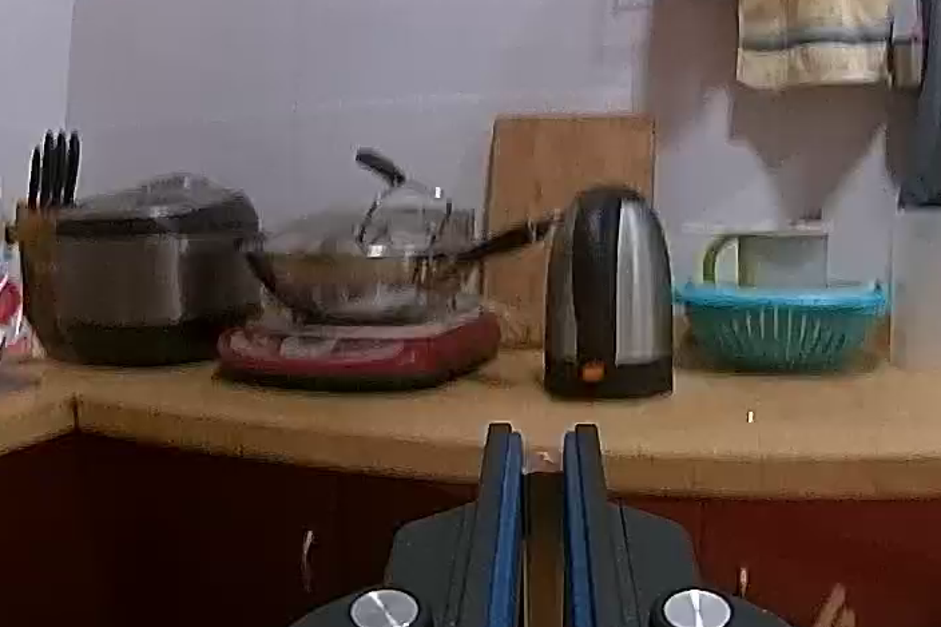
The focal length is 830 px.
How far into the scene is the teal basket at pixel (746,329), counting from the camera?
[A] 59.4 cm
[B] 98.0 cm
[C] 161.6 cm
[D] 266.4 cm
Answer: B
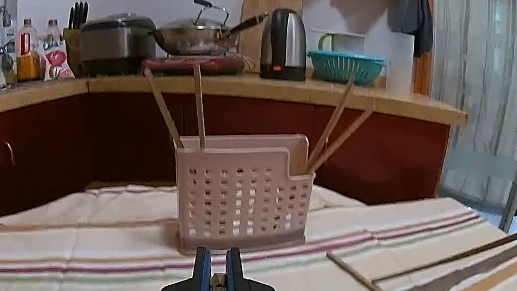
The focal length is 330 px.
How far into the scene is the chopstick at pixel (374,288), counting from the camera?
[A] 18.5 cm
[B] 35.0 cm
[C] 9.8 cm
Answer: B
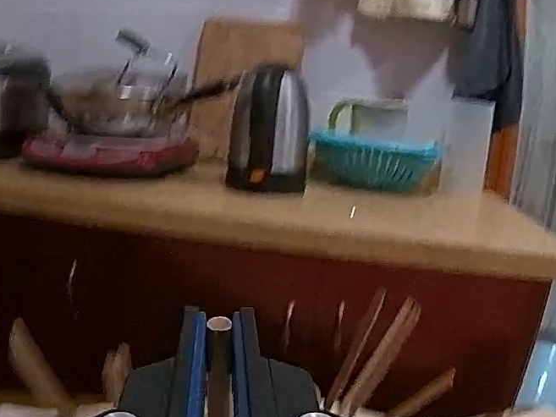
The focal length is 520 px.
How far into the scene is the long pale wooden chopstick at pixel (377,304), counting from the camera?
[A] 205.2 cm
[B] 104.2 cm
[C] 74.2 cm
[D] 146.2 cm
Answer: C
